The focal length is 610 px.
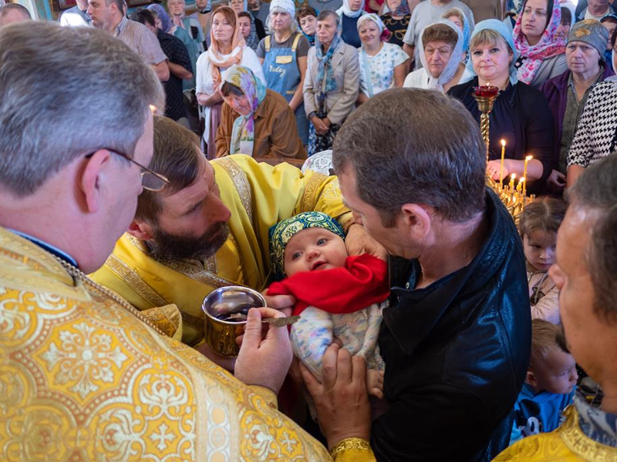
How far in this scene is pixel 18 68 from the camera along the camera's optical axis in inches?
43.2

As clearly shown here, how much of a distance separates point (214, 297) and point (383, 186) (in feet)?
2.32

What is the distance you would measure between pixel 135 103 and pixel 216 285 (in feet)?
3.52

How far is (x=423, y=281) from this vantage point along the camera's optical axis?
172 cm

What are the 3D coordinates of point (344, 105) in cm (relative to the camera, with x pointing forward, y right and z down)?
(660, 39, -135)

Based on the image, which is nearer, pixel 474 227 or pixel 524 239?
pixel 474 227

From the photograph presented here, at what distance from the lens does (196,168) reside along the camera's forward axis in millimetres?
2020

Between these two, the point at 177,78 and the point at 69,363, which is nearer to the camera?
the point at 69,363

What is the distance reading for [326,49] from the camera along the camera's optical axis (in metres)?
6.73

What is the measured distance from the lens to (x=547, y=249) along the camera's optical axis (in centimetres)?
298

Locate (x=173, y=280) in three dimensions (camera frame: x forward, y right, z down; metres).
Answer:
(2.12, -0.47, 0.17)

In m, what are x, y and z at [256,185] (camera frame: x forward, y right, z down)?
(2.54, -0.22, -0.19)

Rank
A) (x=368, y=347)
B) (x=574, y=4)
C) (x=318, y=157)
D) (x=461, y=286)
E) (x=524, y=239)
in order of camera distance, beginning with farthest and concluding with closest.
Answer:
(x=574, y=4)
(x=318, y=157)
(x=524, y=239)
(x=368, y=347)
(x=461, y=286)

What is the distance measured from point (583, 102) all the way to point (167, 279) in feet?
12.5

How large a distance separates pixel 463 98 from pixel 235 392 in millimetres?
3885

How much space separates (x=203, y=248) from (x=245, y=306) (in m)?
0.33

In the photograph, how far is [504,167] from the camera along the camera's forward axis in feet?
13.5

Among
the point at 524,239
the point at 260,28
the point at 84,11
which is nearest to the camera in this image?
the point at 524,239

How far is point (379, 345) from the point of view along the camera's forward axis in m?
1.92

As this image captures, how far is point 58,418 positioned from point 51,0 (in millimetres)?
10865

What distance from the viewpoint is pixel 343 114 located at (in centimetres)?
662

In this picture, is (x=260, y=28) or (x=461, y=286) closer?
(x=461, y=286)

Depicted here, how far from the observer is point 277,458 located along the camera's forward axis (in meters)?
1.24
